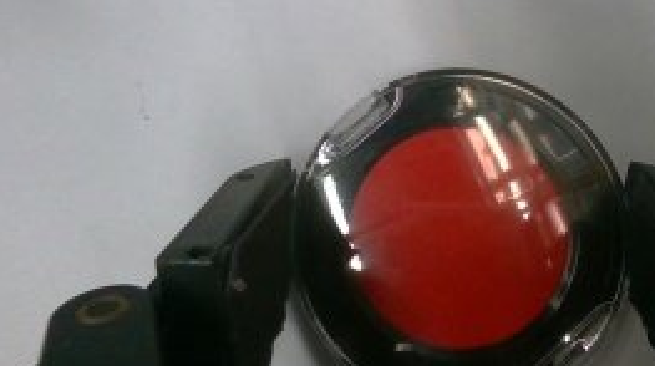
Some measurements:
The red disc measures 3.4 cm across.
